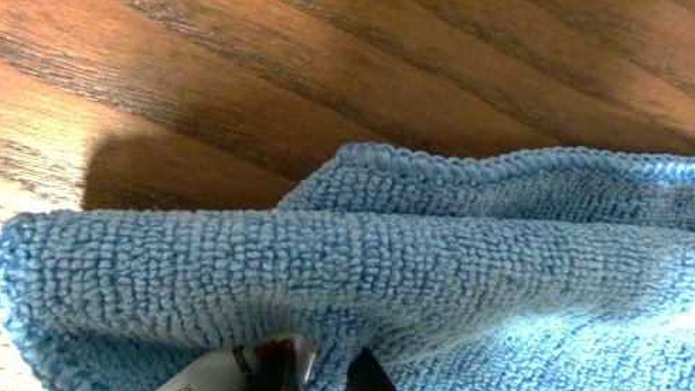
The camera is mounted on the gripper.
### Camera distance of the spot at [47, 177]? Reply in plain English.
Close to 7.9 cm.

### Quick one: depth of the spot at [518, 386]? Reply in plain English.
It's 10.0 cm away.

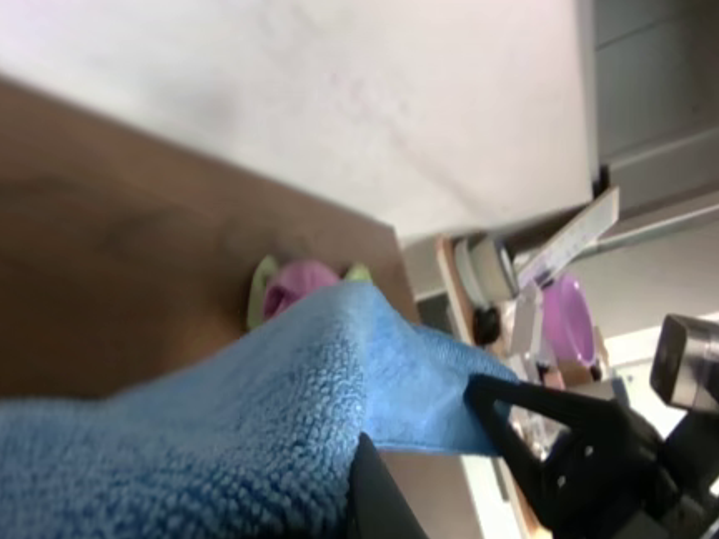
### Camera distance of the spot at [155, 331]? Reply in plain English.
Close to 38.9 cm.

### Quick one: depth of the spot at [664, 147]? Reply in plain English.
It's 124.9 cm away.

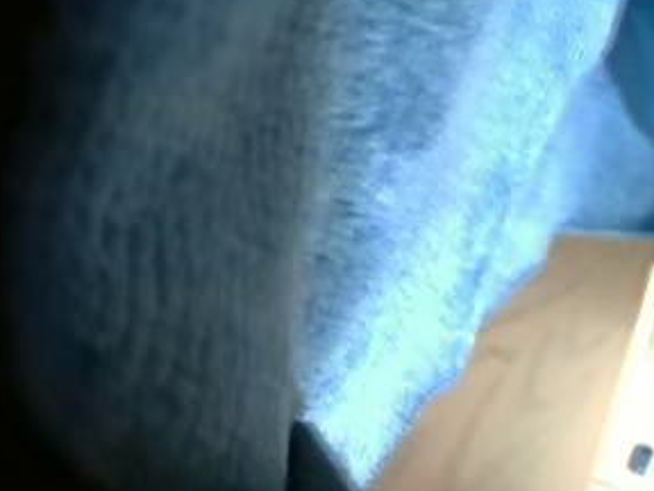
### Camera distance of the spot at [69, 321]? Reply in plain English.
Close to 6.8 cm.

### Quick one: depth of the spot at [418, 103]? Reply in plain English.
It's 11.2 cm away.

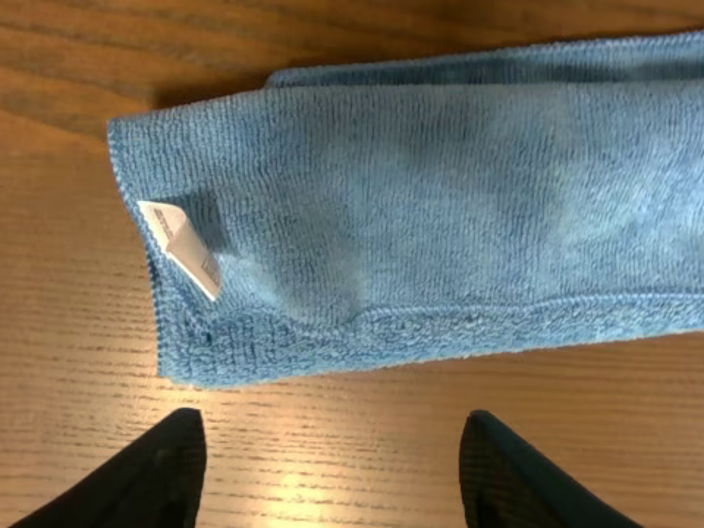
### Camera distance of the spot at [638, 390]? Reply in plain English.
Close to 20.7 cm.

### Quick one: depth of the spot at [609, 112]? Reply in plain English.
It's 16.3 cm away.

